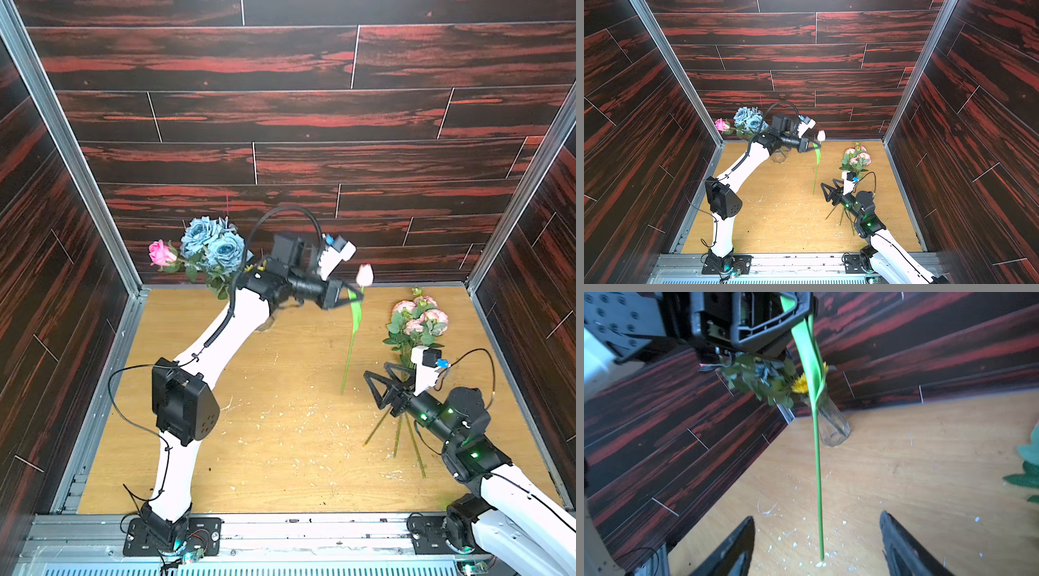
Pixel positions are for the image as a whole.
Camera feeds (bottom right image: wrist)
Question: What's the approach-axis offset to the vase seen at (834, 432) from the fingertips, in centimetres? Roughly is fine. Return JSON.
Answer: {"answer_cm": 40}

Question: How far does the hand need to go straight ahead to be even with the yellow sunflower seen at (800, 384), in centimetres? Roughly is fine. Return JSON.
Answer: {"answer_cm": 40}

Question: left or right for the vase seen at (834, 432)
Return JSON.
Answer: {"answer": "right"}

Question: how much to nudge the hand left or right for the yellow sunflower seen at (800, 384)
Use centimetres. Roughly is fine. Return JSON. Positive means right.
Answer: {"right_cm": -4}

